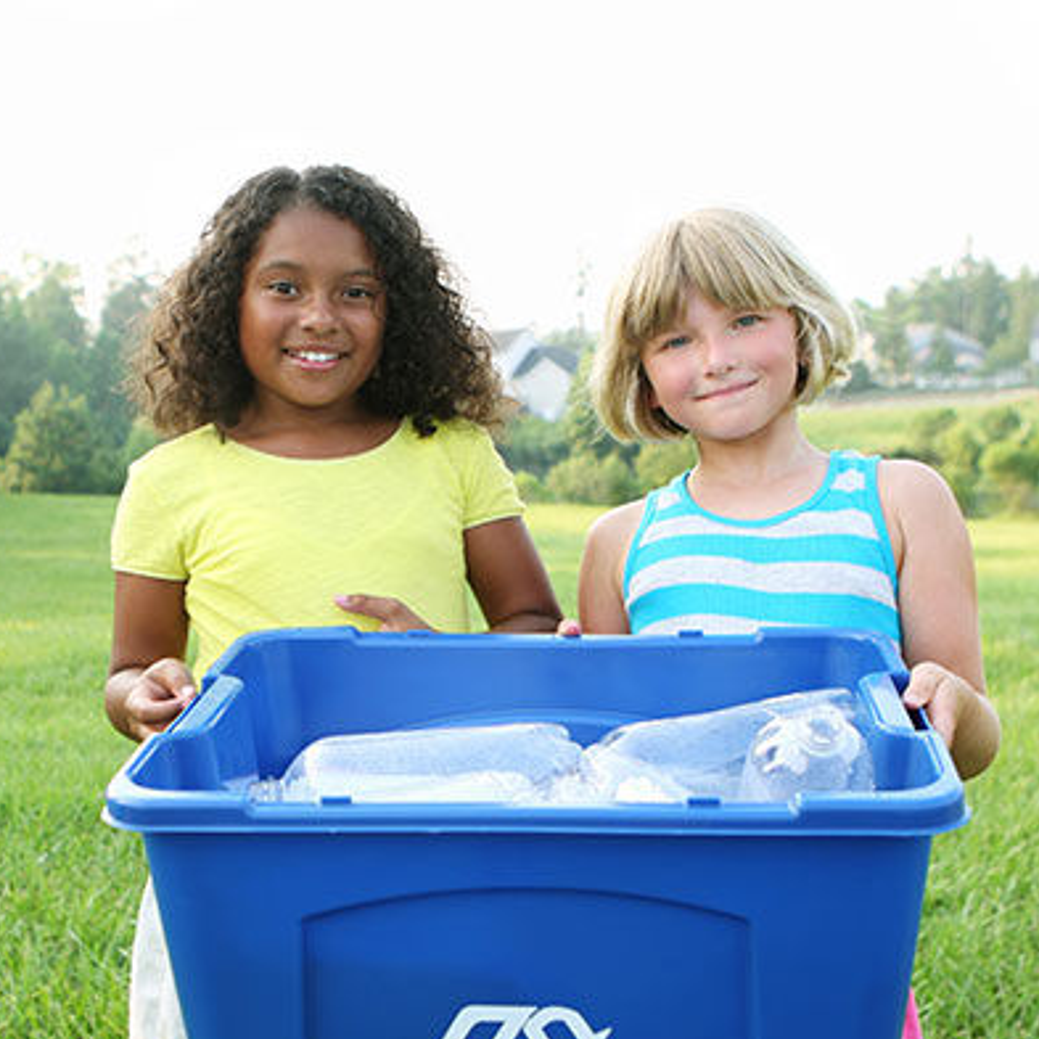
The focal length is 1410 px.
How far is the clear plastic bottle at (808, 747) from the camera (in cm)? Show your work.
Endpoints: (742, 770), (873, 770)
Actual size: about 11.1 cm
Size in the image = 873 - 742 = 131 px
Distance from the camera = focal length * actual size / size in the image = 1410 * 11.1 / 131 = 119.5 cm
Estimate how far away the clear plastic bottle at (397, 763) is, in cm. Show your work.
Endpoints: (253, 785), (579, 783)
Actual size: about 30.9 cm
Size in the image = sqrt((579 - 253)^2 + (785 - 783)^2) = 326 px
Distance from the camera = focal length * actual size / size in the image = 1410 * 30.9 / 326 = 133.6 cm
